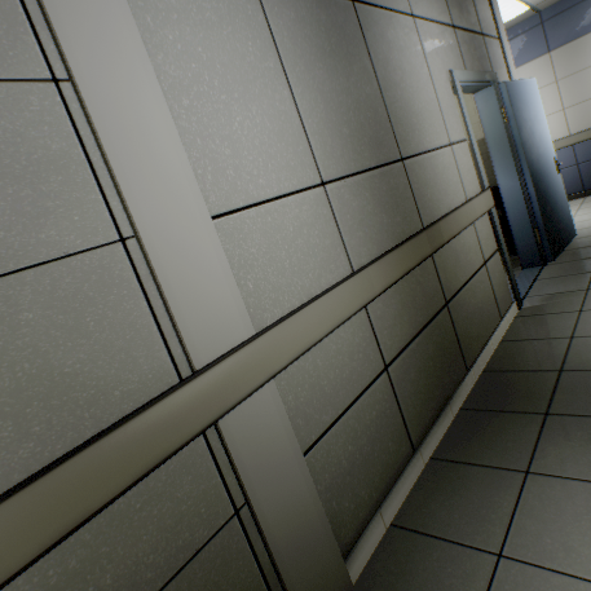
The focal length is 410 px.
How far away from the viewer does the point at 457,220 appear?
309cm

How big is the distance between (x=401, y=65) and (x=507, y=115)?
7.50ft

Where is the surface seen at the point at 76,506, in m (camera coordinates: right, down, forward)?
(-0.55, 0.52, 1.00)

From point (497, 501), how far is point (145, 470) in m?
1.60

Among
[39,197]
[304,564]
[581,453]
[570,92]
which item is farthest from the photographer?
[570,92]

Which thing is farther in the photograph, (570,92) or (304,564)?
(570,92)

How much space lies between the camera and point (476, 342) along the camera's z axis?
3.15m

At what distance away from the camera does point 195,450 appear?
132cm

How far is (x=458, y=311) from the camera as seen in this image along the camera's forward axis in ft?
9.82

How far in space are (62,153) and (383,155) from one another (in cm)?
188

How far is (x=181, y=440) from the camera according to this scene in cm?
124

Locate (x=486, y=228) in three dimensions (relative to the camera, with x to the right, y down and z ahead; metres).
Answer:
(1.65, -0.59, 3.69)

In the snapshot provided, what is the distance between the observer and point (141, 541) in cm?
115

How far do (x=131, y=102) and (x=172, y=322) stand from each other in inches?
28.3

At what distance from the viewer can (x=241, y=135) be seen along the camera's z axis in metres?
1.67

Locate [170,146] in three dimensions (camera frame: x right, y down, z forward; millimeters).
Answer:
(-429, -507, 1374)

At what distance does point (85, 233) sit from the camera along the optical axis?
3.78 ft

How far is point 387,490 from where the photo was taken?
6.77 ft

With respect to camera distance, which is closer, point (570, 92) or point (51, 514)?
point (51, 514)

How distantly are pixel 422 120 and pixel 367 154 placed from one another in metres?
0.92

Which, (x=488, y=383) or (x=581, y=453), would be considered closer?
(x=581, y=453)

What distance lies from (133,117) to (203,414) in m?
0.98

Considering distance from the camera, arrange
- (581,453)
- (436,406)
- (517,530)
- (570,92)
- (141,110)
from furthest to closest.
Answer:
(570,92), (436,406), (581,453), (517,530), (141,110)
